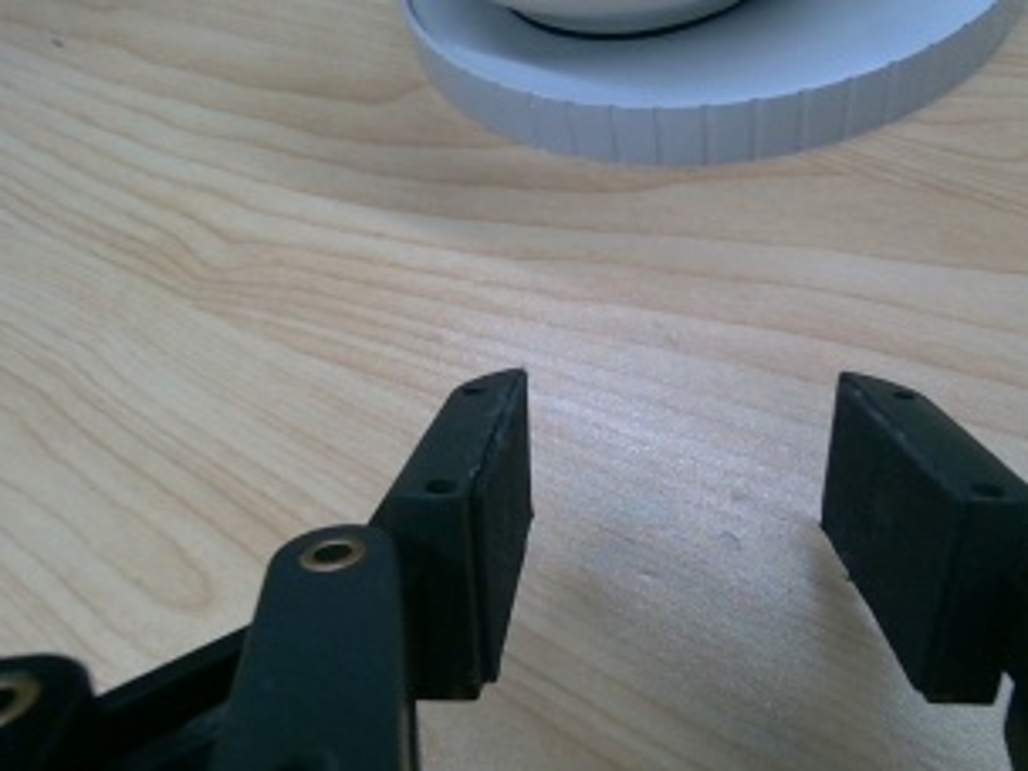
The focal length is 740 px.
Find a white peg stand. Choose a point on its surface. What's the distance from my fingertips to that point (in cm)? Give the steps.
Where the fingertips would meet: at (679, 448), depth ~ 11.2 cm
White peg stand: at (789, 76), depth ~ 15.3 cm
Forward = object depth - fingertip depth = 15.3 - 11.2 = 4.1 cm
Right of the fingertips ~ 2.6 cm
Down from the fingertips ~ -7.5 cm
Straight-line distance = sqrt(forward**2 + right**2 + down**2) = sqrt(4.1**2 + 2.6**2 + (-7.5)**2) = 8.9 cm
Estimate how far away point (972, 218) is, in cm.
14.5
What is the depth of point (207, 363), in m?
0.151
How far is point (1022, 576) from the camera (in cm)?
7.1
